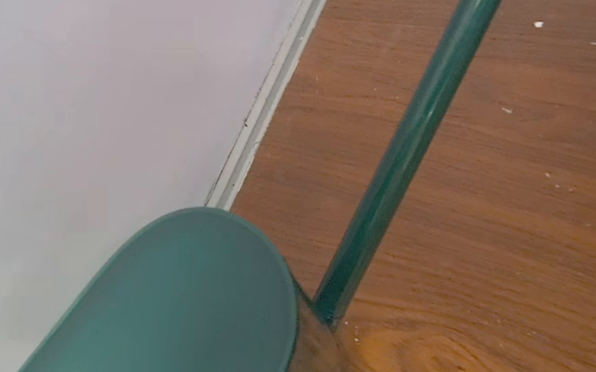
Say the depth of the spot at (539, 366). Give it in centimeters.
Estimated at 28cm.
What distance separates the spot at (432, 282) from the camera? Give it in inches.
I'd say 12in.
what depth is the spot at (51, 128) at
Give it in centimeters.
Maybe 25cm.
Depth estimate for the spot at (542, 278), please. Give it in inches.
Maybe 12in.
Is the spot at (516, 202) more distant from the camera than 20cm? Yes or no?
yes
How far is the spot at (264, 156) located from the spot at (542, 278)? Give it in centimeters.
Roughly 21cm.
